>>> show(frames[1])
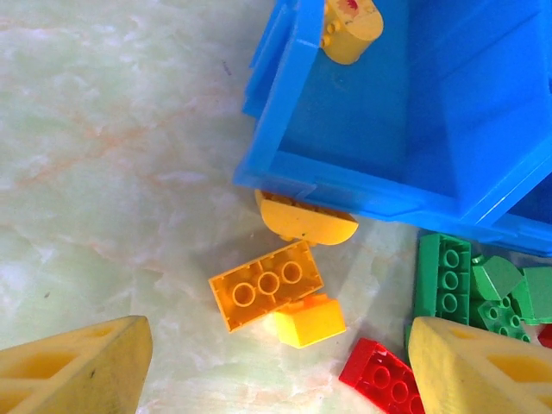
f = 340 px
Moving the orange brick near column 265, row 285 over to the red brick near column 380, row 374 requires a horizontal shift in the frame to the right.
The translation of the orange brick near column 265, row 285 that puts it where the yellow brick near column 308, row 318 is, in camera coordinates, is 25 mm to the right, 17 mm down and 9 mm back.
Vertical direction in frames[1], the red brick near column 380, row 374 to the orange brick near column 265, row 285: up.
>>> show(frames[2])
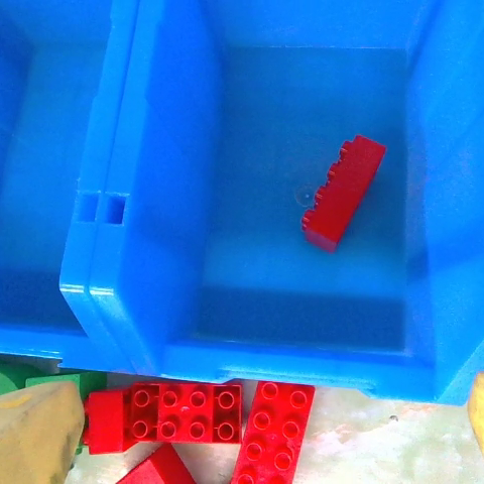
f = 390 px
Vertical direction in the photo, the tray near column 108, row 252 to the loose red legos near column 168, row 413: down.
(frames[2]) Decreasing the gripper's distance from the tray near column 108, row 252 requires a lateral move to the left.
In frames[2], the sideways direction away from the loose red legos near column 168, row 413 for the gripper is right.
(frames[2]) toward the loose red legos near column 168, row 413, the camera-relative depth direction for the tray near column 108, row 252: farther
